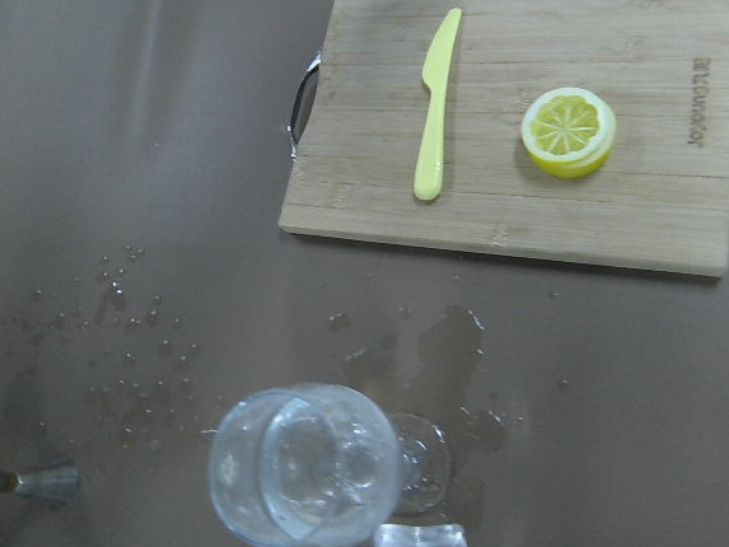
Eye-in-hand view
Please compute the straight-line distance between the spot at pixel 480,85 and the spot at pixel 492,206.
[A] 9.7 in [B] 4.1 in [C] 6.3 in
[B]
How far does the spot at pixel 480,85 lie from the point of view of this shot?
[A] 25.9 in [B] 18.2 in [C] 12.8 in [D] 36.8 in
[B]
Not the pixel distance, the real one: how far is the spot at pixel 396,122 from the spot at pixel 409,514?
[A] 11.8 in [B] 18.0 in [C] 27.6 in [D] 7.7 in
[A]
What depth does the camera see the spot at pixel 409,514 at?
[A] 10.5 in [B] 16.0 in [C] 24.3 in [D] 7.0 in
[B]
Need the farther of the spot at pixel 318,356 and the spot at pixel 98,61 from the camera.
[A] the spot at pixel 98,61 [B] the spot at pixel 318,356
[A]
